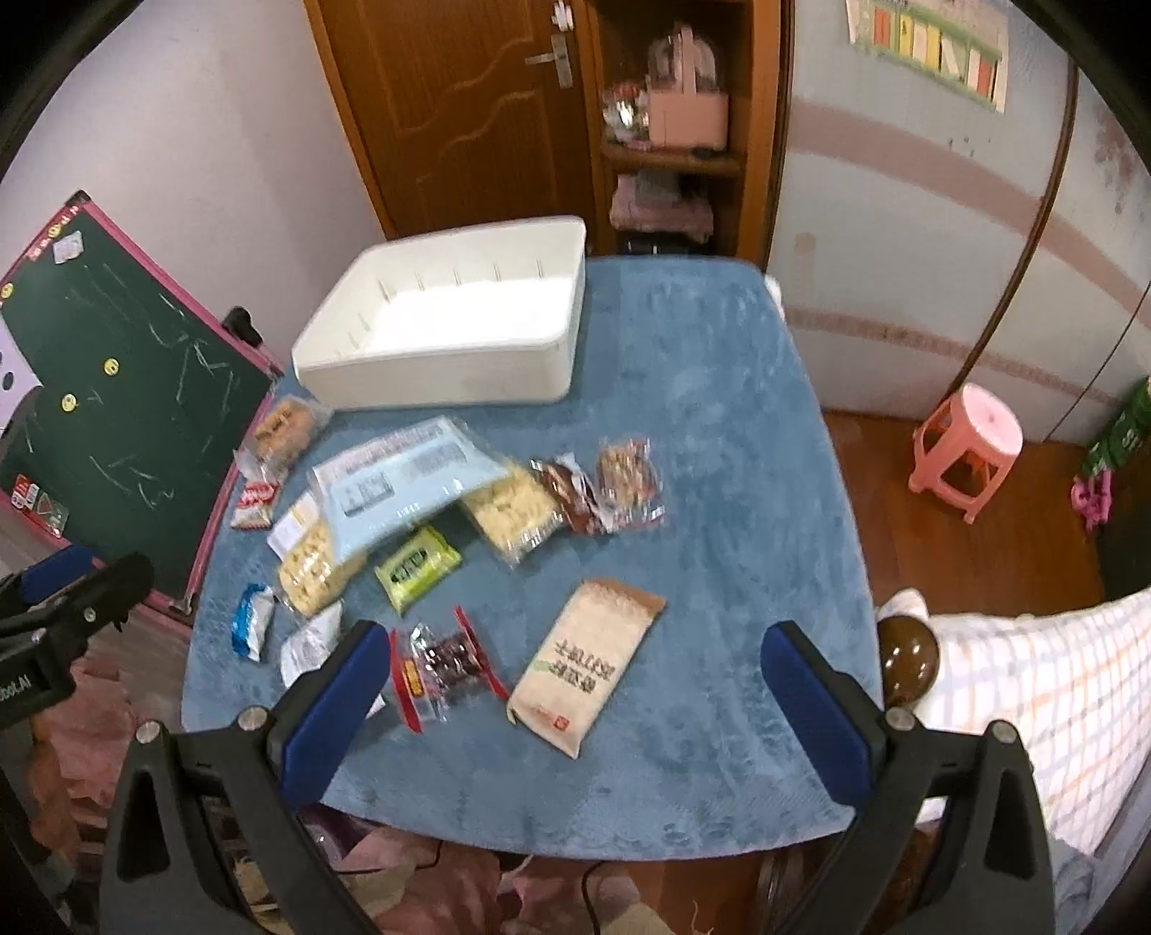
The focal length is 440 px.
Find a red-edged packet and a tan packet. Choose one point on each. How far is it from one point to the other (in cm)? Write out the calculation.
Red-edged packet: at (443, 666), depth: about 31.4 cm
Tan packet: at (587, 666), depth: about 30.3 cm
Offset in the image plane: about 11.2 cm
Depth offset = 31.4 - 30.3 = 1.1 cm
Total distance = sqrt(offset in the image plane^2 + depth offset^2) = sqrt(11.2^2 + 1.1^2) = 11.3 cm
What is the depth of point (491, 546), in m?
0.358
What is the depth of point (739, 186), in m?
0.699
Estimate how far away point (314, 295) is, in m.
1.145
